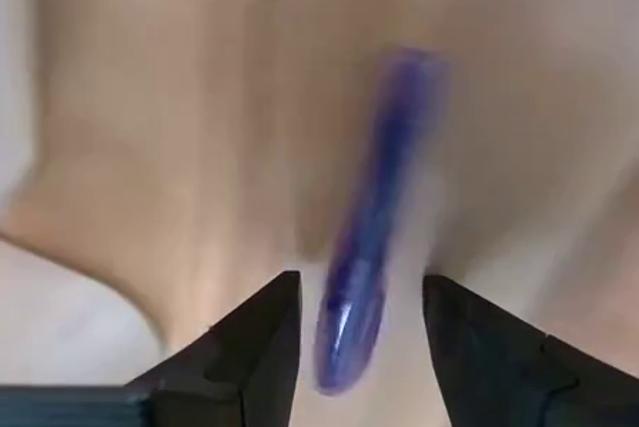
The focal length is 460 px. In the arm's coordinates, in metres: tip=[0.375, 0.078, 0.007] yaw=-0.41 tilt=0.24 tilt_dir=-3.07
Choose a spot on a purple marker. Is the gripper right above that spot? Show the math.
Purple marker: at (364, 227)
Spot straight below the gripper: (374, 295)
Error right in the picture ~ -0.003 m
Error up in the picture ~ 0.017 m
Picture right, in the arm's axes = (cos(yaw), sin(yaw)) = (cos(-0.41), sin(-0.41)) = (0.917, -0.399)
Picture up, in the arm's axes = (-sin(yaw), cos(yaw)) = (0.399, 0.917)
Move = error right * picture right + error up * picture up = -0.003 * (0.917, -0.399) + 0.017 * (0.399, 0.917) = (0.004, 0.017) m
Goal = tip + move = (0.375, 0.078) + (0.004, 0.017) = (0.379, 0.095) m
Distance to move = sqrt(0.004**2 + 0.017**2) = 0.017 m
Lined up (within 0.02 m)? 0.017 < 0.02, so yes
